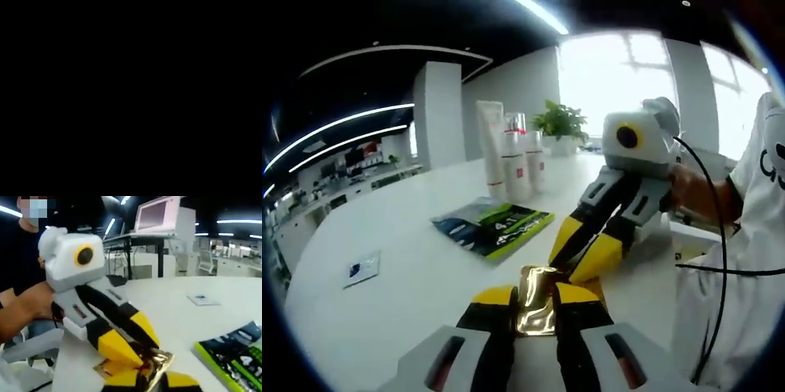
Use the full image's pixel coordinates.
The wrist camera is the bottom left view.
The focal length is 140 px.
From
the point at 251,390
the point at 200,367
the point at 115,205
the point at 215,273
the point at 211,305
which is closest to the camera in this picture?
the point at 251,390

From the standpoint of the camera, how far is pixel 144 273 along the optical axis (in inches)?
80.81

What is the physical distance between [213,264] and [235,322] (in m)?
3.350

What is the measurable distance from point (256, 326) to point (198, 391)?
19.6 centimetres

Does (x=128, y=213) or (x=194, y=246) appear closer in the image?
(x=128, y=213)

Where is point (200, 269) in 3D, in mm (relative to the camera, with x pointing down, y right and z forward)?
(-705, 1796, 3319)

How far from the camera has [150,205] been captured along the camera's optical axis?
715mm

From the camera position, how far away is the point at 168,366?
0.125 m

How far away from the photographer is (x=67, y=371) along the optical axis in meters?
0.124

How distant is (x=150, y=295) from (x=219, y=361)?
0.239 meters

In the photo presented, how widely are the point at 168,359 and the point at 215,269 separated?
3.556 meters

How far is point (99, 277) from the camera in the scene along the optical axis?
0.650 feet

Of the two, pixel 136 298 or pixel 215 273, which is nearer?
pixel 136 298

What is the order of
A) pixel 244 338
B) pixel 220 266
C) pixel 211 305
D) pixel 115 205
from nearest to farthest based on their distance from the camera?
pixel 244 338 < pixel 211 305 < pixel 115 205 < pixel 220 266

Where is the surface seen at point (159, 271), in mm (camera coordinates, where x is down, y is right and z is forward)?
(-144, 173, 847)

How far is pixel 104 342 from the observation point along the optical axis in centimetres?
13.1

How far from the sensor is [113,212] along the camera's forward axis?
1309 mm

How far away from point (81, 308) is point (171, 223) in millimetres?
612

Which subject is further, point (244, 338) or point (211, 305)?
point (211, 305)

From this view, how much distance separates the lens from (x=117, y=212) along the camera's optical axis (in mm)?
1384

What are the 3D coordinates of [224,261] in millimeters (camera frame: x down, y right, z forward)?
(-778, 1946, 2449)

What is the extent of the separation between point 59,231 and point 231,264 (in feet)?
9.757

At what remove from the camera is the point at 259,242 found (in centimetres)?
328.1
